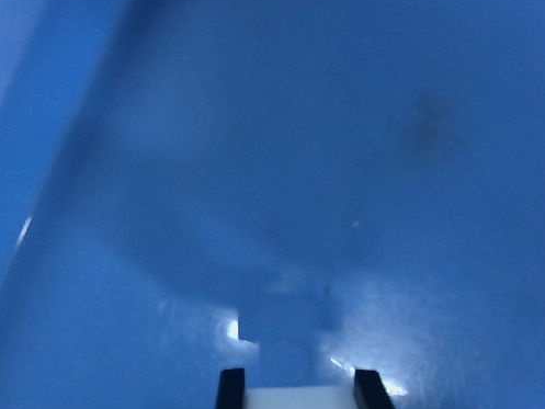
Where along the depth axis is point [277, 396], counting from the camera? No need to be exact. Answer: 15 cm
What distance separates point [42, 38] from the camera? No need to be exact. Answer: 17 cm
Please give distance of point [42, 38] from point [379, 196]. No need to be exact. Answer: 13 cm
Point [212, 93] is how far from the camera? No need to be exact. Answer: 17 cm
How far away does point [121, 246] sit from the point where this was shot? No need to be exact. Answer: 18 cm
